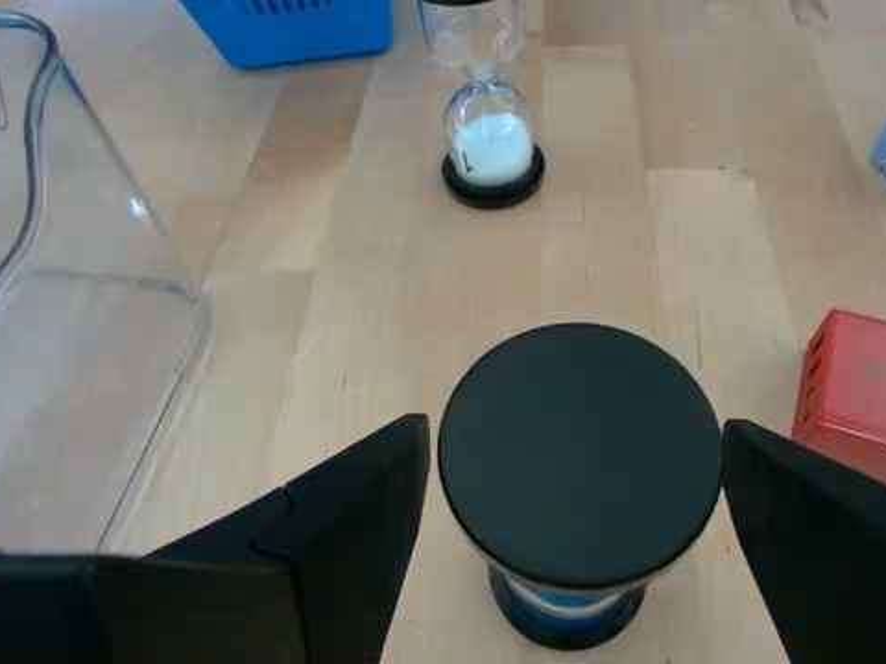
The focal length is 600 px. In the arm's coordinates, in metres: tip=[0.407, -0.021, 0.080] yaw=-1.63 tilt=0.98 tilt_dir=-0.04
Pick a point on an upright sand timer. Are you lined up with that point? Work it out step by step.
Upright sand timer: at (580, 469)
Spot straight below the gripper: (571, 442)
Gap right in the image ≈ 0.001 m
Gap up in the image ≈ -0.007 m
Image right, in the arm's axes = (cos(yaw), sin(yaw)) = (cos(-1.63), sin(-1.63)) = (-0.059, -0.998)
Image up, in the arm's axes = (-sin(yaw), cos(yaw)) = (0.998, -0.059)
Move = gap right × image right + gap up × image up = 0.001 × (-0.059, -0.998) + (-0.007) × (0.998, -0.059) = (-0.007, -0.001) m
Goal = tip + move = (0.407, -0.021) + (-0.007, -0.001) = (0.400, -0.022) m
Distance to move = √((-0.007)² + (-0.001)²) = 0.007 m
Lined up (within 0.02 m)? 0.007 < 0.02, so yes
